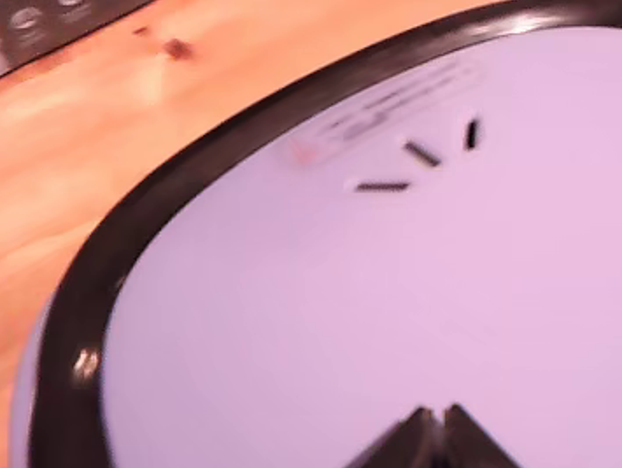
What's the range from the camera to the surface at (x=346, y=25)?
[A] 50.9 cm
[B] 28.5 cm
A
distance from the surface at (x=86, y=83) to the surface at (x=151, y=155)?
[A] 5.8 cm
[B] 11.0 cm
A
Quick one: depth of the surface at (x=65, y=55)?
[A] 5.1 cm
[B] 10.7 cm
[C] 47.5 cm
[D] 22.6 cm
C
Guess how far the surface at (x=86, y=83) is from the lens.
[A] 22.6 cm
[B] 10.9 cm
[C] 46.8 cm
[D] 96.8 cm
C
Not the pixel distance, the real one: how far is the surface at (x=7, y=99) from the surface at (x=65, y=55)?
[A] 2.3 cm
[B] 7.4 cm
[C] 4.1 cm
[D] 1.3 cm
C
